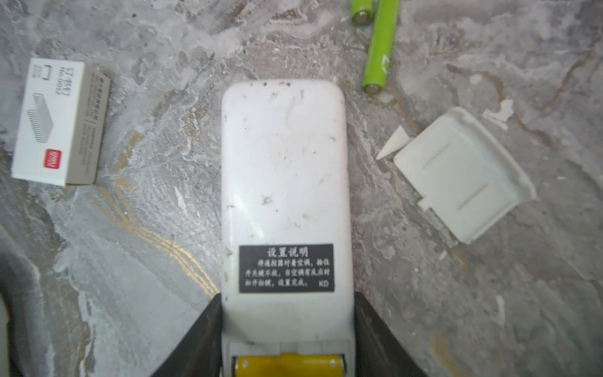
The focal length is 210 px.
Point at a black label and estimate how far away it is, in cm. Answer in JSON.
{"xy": [277, 269], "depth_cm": 8.1}
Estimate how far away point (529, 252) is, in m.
0.094
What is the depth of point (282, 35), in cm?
11.0
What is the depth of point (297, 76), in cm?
10.8
